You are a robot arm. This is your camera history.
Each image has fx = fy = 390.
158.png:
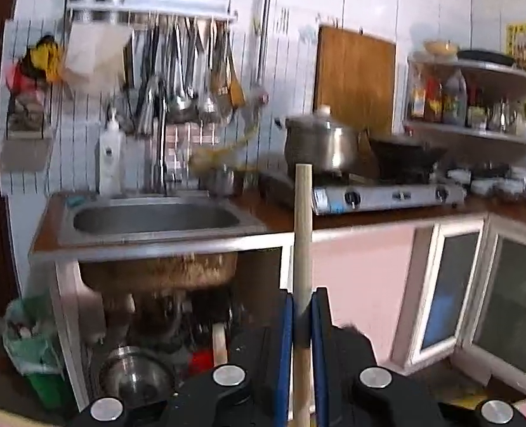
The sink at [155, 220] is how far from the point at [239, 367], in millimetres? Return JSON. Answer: {"value_mm": 984}
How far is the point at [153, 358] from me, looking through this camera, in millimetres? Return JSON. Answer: {"value_mm": 1092}
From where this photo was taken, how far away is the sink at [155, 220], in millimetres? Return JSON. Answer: {"value_mm": 1024}
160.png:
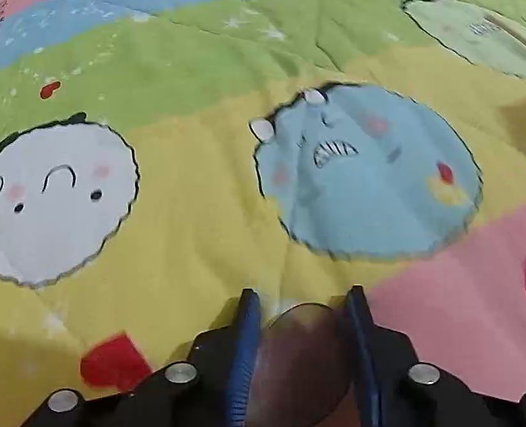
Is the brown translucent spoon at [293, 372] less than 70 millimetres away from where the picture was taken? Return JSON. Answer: {"value": false}
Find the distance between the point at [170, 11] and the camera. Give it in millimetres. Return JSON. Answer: {"value_mm": 243}
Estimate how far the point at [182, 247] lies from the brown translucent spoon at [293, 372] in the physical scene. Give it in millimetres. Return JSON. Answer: {"value_mm": 58}
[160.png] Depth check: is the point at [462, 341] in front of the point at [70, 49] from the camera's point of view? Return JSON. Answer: {"value": true}
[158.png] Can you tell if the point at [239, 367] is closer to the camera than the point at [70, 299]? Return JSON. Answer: {"value": true}
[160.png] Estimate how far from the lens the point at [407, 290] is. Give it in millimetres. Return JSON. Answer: {"value_mm": 122}
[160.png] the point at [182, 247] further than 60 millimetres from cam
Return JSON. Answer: {"value": true}
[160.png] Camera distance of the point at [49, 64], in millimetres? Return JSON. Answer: {"value_mm": 214}
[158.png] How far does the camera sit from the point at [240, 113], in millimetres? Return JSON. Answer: {"value_mm": 1403}
